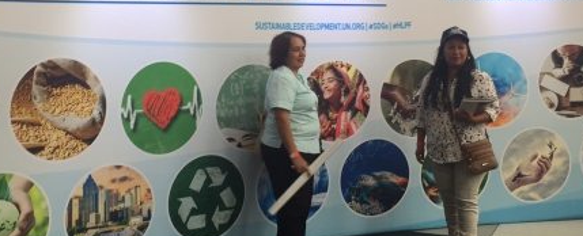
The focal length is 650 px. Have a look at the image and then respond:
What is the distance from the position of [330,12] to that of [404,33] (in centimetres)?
51

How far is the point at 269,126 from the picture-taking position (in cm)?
339

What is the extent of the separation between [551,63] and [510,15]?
0.42 metres

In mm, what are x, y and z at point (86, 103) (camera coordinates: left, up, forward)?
(998, 69, 3159)

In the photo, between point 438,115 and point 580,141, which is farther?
point 580,141

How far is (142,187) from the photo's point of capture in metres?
3.38

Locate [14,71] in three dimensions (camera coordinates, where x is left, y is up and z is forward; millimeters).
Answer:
(1254, 212, 2934)

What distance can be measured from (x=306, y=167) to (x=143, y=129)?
86cm

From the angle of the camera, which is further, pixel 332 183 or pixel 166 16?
pixel 332 183

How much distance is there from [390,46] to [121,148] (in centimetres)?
174

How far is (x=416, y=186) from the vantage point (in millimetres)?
4205

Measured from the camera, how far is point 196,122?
3515 millimetres

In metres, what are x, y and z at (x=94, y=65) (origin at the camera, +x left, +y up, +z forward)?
(0.96, 0.25, 3.16)

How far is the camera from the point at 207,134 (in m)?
3.56

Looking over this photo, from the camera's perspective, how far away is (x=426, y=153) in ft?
12.9

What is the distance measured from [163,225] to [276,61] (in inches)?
42.0

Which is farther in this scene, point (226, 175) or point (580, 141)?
point (580, 141)

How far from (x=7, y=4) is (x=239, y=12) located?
1.19 metres

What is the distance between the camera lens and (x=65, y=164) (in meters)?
3.13

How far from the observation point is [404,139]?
4.12 metres

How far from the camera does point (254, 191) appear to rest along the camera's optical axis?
3.78 m
